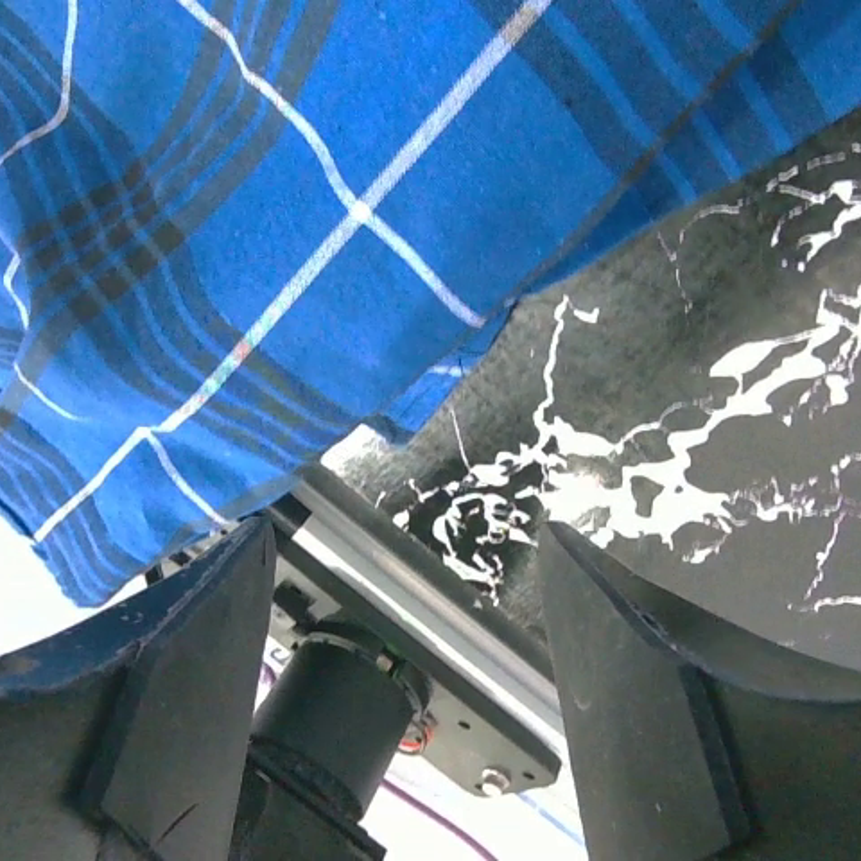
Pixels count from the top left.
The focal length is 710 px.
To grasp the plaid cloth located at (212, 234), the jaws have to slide left.
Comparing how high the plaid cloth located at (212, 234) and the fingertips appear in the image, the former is higher.
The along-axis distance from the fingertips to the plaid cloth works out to 8 cm.
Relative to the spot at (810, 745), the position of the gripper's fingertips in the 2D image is higher.
